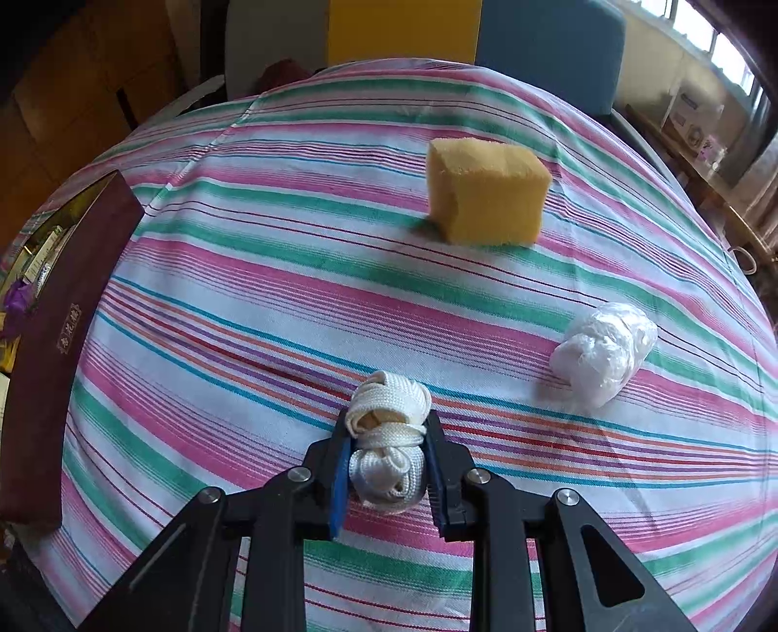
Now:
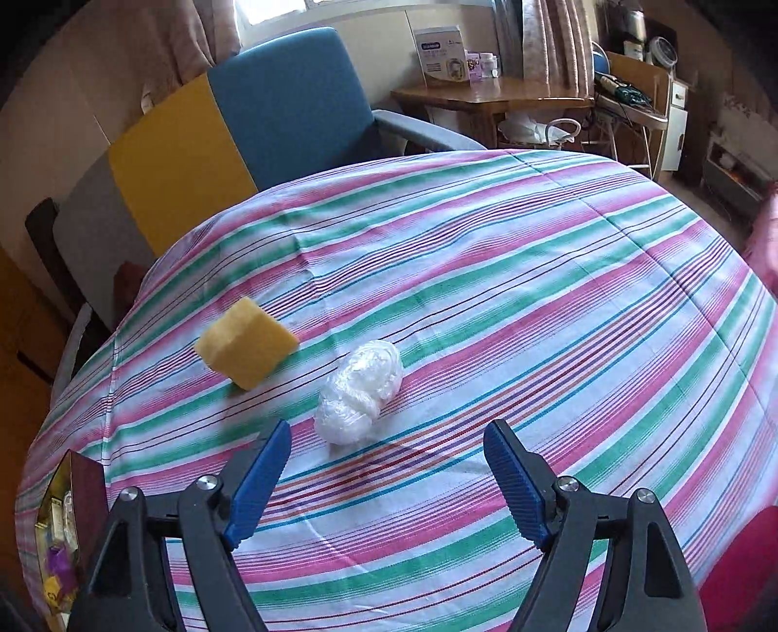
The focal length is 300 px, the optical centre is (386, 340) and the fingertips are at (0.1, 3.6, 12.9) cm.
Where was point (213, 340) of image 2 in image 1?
[478, 155]
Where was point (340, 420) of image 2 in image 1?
[613, 372]
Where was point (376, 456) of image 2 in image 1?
[579, 433]
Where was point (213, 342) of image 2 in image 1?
[478, 157]
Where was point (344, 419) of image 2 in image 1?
[617, 370]
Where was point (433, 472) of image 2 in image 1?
[613, 485]
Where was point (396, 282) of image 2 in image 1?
[638, 269]
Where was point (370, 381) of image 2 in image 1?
[640, 348]
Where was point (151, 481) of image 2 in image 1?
[209, 263]
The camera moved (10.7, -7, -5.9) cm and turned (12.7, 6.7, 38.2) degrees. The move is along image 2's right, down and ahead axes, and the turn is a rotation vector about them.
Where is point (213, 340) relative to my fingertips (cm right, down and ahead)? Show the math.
Match in image 1: (478, 155)
Lens distortion: too large to triangulate
Depth by eye: about 20.7 cm
Right of the camera: about -13.6 cm
Down from the camera: about 0.0 cm
Offset = (right, down, depth) - fingertips = (-13.6, 0.0, 20.7) - (0.1, 3.6, 12.9) = (-13.7, -3.6, 7.8) cm
Would closing now pinch that exact spot? no
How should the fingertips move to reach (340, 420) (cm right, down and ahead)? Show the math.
Match in image 1: (613, 372)
Lens distortion: too large to triangulate
Depth by eye: about 16.7 cm
Right of the camera: about -2.6 cm
Down from the camera: about 4.7 cm
Offset = (right, down, depth) - fingertips = (-2.6, 4.7, 16.7) - (0.1, 3.6, 12.9) = (-2.7, 1.1, 3.8) cm
Would closing now pinch that exact spot? no
